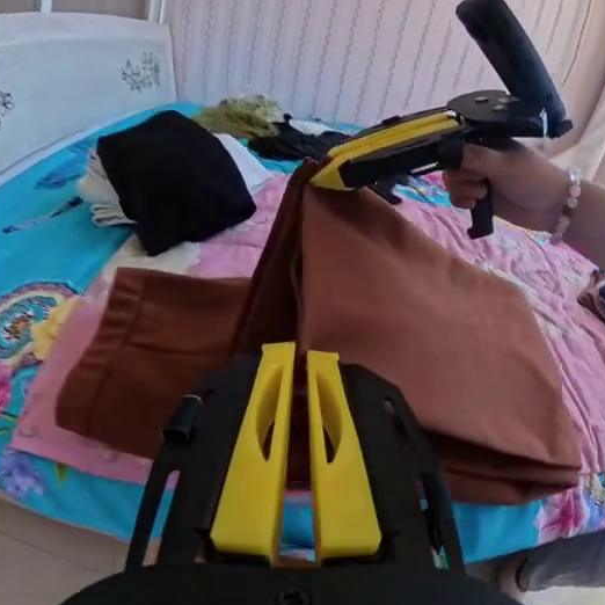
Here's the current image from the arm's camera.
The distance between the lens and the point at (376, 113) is 69.2 inches.
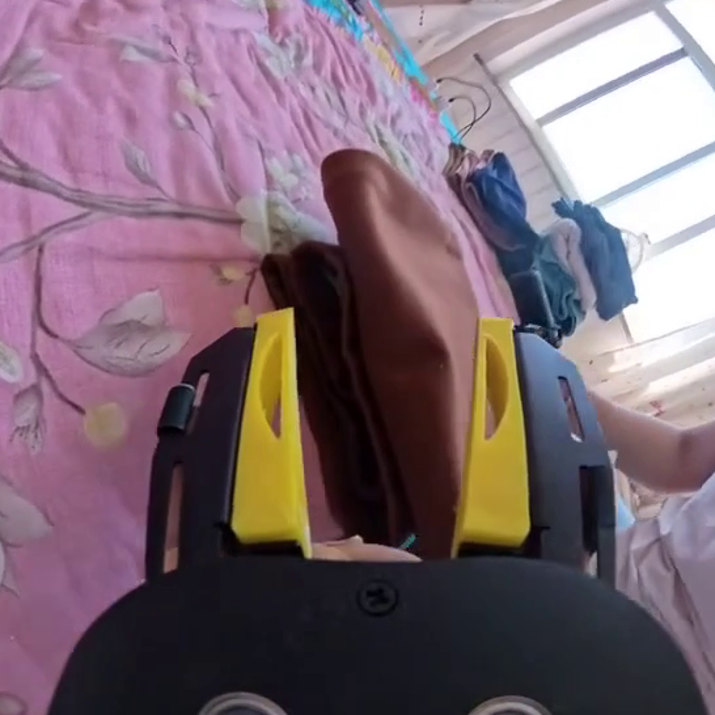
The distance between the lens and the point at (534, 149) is 65.3 inches.
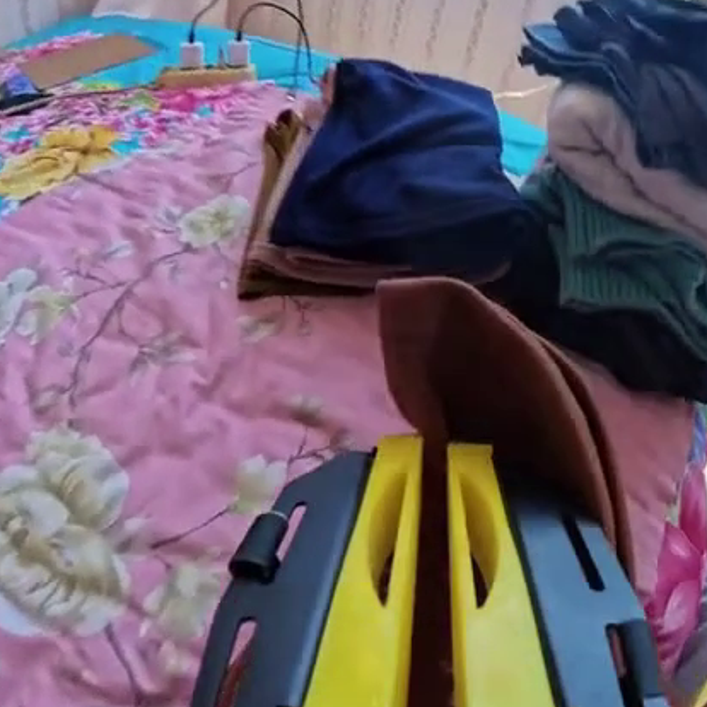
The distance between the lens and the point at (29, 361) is 16.0 inches.
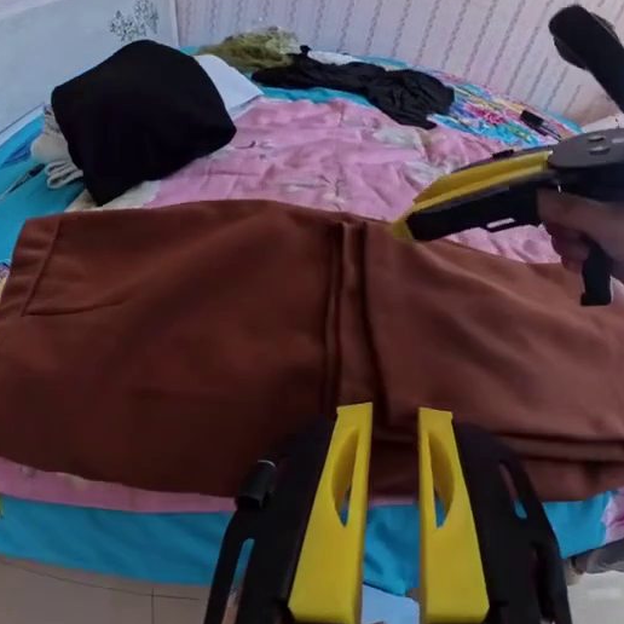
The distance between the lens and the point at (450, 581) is 1.9 inches.
